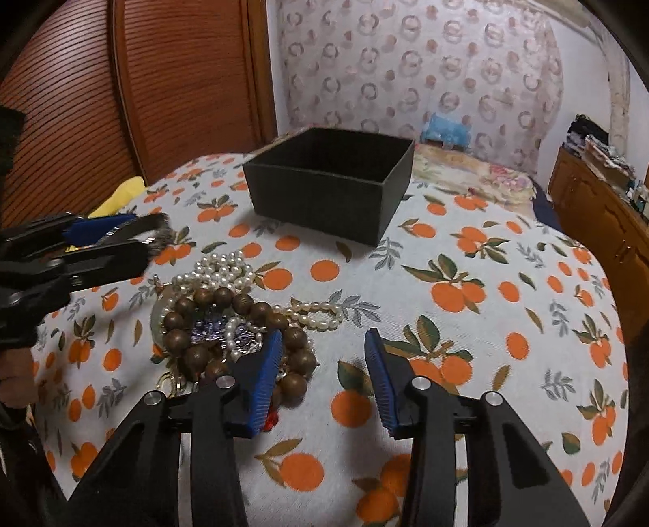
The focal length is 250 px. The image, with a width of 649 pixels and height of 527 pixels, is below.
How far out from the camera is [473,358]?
0.127 metres

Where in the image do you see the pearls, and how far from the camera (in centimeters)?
(227, 270), 17.3 centimeters

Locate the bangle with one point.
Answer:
(138, 229)

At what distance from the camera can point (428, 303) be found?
15.8 cm

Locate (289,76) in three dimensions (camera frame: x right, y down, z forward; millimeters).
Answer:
(-306, -1750, 1689)

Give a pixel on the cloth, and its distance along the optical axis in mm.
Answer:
(467,251), 189 mm

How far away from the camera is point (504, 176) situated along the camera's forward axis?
95.2cm

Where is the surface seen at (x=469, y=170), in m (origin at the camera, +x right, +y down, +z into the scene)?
(0.707, -0.496, 0.984)

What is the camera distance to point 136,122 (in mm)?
568

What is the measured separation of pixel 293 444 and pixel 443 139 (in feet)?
6.543

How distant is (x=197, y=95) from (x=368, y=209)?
1.075 metres

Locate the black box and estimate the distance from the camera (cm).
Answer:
(337, 185), 17.2 cm

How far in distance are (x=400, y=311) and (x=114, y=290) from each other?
257 mm

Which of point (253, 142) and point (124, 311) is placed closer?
point (124, 311)

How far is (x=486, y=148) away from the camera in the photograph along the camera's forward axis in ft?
4.772

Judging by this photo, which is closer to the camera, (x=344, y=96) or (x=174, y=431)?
(x=174, y=431)

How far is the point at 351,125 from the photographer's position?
1.853 metres

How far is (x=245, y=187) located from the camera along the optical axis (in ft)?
0.947

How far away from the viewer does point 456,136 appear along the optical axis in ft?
4.819

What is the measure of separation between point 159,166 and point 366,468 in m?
1.053

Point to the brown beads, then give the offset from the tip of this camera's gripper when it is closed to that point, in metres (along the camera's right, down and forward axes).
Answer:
(227, 312), offset (-0.059, -0.013, 0.013)

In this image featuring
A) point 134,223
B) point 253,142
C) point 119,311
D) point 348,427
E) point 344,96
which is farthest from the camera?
point 344,96
